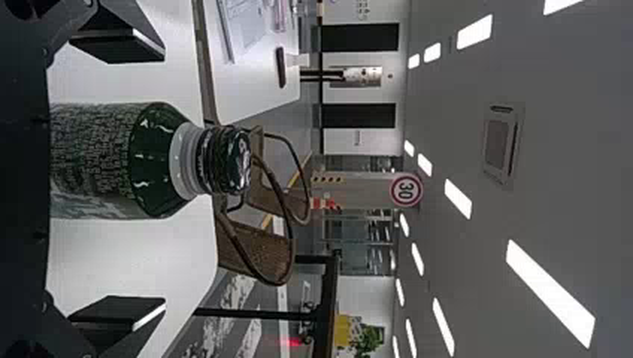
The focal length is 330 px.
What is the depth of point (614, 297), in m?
2.14
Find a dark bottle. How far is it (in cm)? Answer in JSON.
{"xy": [138, 160], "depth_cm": 15.8}
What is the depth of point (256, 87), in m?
1.01
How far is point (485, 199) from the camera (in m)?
3.98
